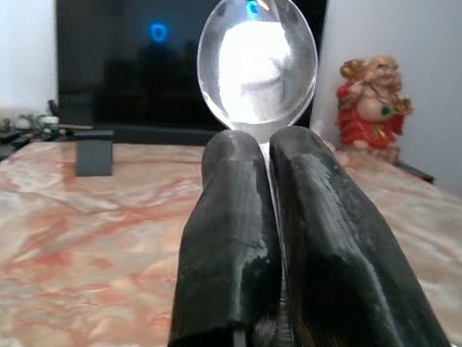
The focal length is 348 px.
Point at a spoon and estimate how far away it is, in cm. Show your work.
Position in the image: (258, 59)
Edge pixels: (210, 15), (305, 110)
Size in pixels = sqrt((305 - 210)^2 + (110 - 15)^2) = 134 px
Physical size: about 4.7 cm
Depth = focal length * physical size / size in pixels = 348 * 4.7 / 134 = 12.2 cm
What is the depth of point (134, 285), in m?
0.349
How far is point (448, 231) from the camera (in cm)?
52.2
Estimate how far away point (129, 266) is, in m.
0.379
